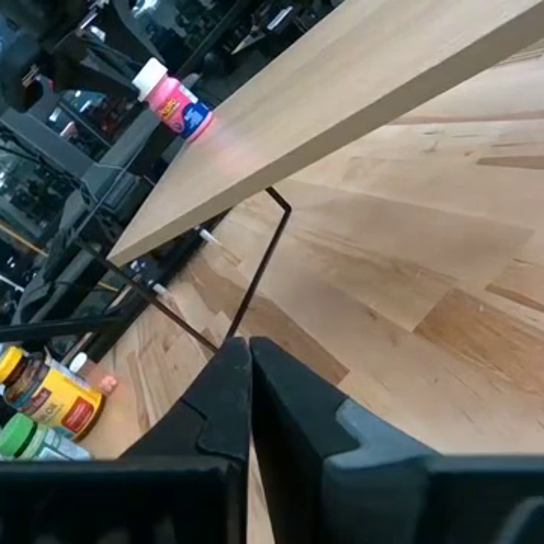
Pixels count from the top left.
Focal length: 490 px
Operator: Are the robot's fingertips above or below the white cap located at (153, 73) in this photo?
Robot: below
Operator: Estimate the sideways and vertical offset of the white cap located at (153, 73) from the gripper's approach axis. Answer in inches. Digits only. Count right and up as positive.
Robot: (-2.5, 2.7)
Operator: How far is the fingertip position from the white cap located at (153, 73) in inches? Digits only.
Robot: 16.3
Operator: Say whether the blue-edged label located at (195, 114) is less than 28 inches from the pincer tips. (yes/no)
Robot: yes
